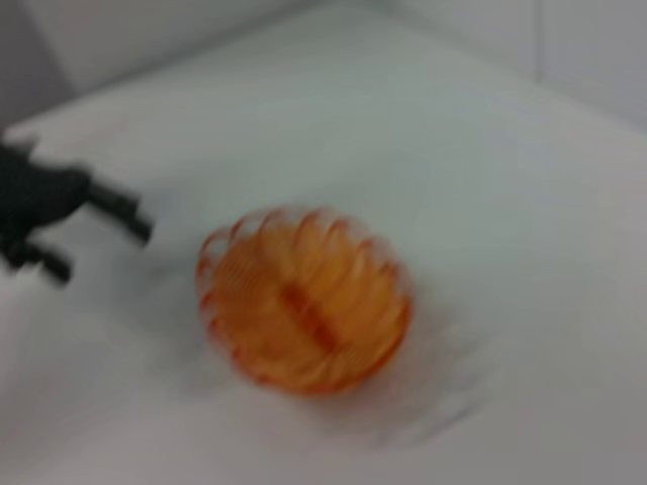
<question>In this picture, how far from the camera is the surface at x=251, y=47?</question>
<answer>30.9in.</answer>
<question>The surface at x=215, y=439 to the surface at x=514, y=461, how far?</question>
<answer>6.7in.</answer>
<question>So how far is the surface at x=251, y=47 from the surface at x=234, y=107?</question>
<answer>5.8in.</answer>
<question>Depth to the surface at x=510, y=169, please.</question>
<answer>19.1in.</answer>
